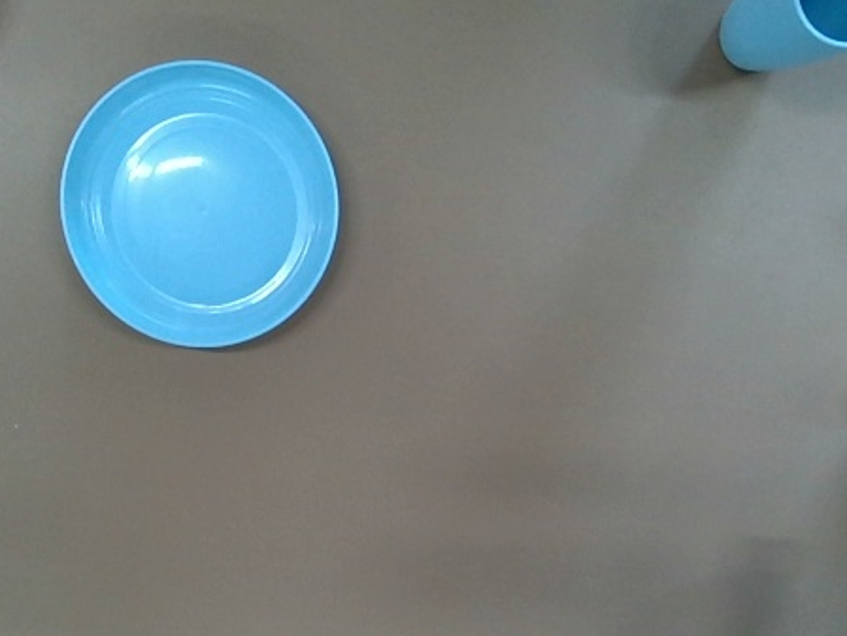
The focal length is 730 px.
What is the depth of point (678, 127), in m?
0.54
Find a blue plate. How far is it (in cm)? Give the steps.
Position in the image: (199, 178)
Opposite edges: (98, 103), (299, 304)
Apparent size = √((299 - 98)² + (304 - 103)²) = 284 px
True size ≈ 20.0 cm
Distance = focal length × true size / apparent size = 730 × 20.0 / 284 = 51.4 cm
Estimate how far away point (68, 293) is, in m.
0.56
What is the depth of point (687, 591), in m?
0.61
